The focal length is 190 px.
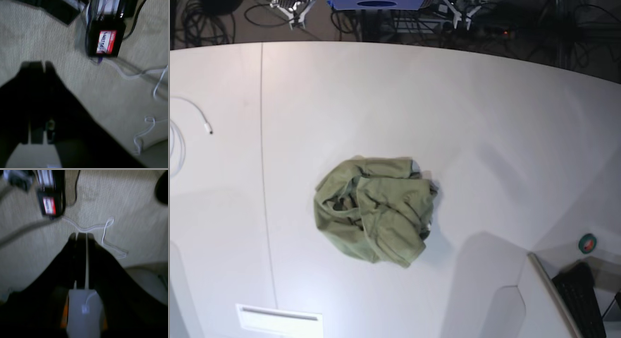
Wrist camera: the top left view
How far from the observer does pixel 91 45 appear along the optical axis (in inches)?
26.41

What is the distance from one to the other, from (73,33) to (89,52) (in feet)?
0.288

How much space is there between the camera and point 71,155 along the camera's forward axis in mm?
73

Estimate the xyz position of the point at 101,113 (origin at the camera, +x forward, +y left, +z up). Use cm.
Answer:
(101.6, -7.8, -14.7)

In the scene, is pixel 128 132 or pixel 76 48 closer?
pixel 76 48

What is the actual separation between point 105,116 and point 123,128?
0.522 ft

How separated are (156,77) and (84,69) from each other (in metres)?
0.308

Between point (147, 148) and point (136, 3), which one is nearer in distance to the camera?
point (136, 3)

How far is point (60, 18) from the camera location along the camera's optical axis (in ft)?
1.992

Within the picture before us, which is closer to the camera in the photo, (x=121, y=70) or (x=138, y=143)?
(x=121, y=70)

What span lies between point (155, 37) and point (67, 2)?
360mm

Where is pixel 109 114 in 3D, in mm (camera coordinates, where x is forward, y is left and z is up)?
(1029, -116, -151)

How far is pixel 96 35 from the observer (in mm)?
646

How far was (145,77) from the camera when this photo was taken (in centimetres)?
89.5

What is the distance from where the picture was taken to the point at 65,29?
0.660 m

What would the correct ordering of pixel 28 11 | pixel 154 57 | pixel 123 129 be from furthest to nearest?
pixel 123 129, pixel 154 57, pixel 28 11

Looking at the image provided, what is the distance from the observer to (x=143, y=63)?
2.768 feet

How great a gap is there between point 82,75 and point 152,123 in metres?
0.528

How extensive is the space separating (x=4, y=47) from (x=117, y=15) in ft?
1.270

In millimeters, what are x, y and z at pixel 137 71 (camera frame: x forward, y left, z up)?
(866, -207, 50)

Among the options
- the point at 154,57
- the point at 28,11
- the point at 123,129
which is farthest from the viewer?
the point at 123,129

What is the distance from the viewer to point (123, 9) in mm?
608

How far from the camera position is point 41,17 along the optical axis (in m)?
0.612
